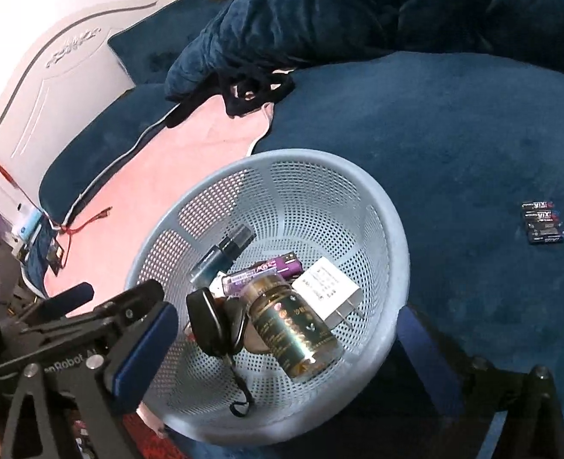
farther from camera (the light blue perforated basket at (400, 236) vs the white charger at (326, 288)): the white charger
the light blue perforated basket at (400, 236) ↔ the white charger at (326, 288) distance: 75 millimetres
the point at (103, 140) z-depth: 663 millimetres
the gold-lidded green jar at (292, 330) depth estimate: 169 millimetres
